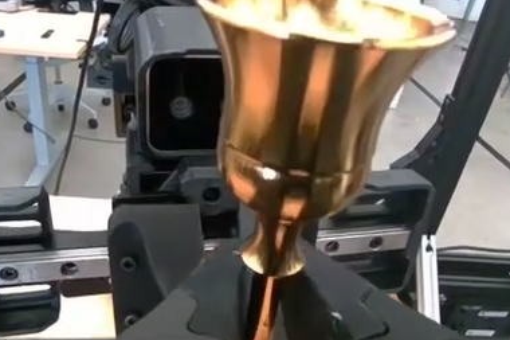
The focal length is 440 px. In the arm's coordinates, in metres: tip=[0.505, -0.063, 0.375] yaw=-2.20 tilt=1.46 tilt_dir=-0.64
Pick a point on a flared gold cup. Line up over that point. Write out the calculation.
Flared gold cup: pixel (309, 82)
Where the gripper would land: (265, 256)
Error right in the image: about -0.004 m
Error up in the image: about -0.032 m (as if seen from straight overhead; perspective puts the point's pixel above the landing spot)
Image right, in the arm's axes = (cos(yaw), sin(yaw)) = (cos(-2.20), sin(-2.20)) = (-0.589, -0.808)
Image up, in the arm's axes = (-sin(yaw), cos(yaw)) = (0.808, -0.589)
Move = error right * image right + error up * image up = -0.004 * (-0.589, -0.808) + (-0.032) * (0.808, -0.589) = (-0.024, 0.022) m
Target = tip + move = (0.505, -0.063) + (-0.024, 0.022) = (0.481, -0.041) m
Length of the move = sqrt((-0.024)^2 + 0.022^2) = 0.033 m
Lined up before moving (within 0.02 m)? 0.033 >= 0.02, so no
